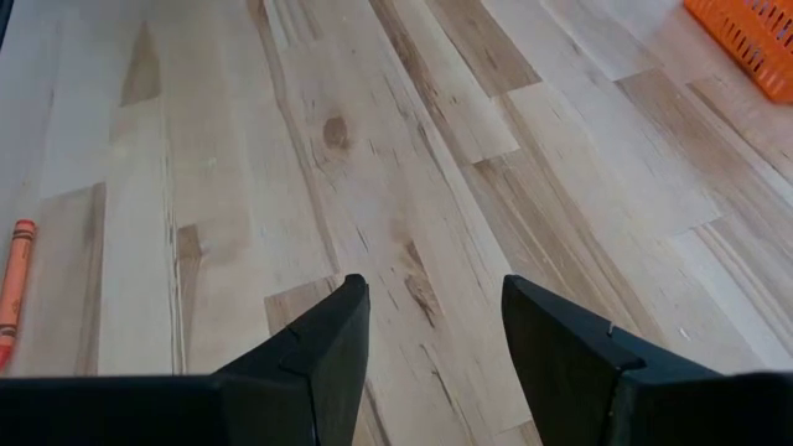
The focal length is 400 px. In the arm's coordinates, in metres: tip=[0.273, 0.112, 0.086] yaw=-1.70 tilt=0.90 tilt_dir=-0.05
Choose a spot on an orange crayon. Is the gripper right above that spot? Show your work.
Orange crayon: pixel (13, 291)
Where the gripper would land: (448, 366)
Offset right in the picture ~ -0.239 m
Offset up in the picture ~ 0.041 m
Picture right, in the arm's axes = (cos(yaw), sin(yaw)) = (cos(-1.70), sin(-1.70)) = (-0.129, -0.992)
Picture up, in the arm's axes = (-sin(yaw), cos(yaw)) = (0.992, -0.129)
Move = offset right * picture right + offset up * picture up = -0.239 * (-0.129, -0.992) + 0.041 * (0.992, -0.129) = (0.072, 0.232) m
Target = tip + move = (0.273, 0.112) + (0.072, 0.232) = (0.345, 0.344) m
Length of the move = sqrt(0.072**2 + 0.232**2) = 0.243 m
Lined up (within 0.02 m)? 0.243 >= 0.02, so no
